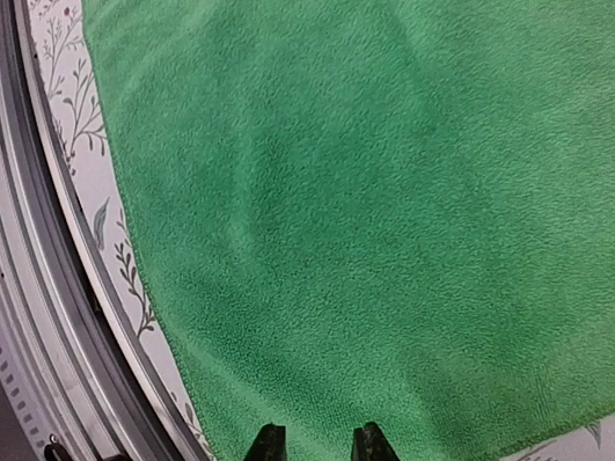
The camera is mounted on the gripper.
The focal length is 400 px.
Seen from the camera, pixel <485, 133> lies at a depth of 132 millimetres.
From where the picture was taken, pixel <487, 188> is about 133 millimetres away.
Along the camera's viewing axis, pixel <549, 286> is 126 millimetres out.
The depth of pixel <566, 258> is 123 millimetres.
